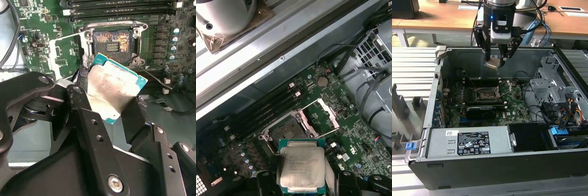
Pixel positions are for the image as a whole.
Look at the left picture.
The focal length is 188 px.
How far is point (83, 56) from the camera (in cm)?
28.7
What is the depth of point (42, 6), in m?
0.260
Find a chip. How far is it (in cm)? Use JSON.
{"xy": [111, 87], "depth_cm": 14.3}
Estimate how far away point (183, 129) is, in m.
0.268
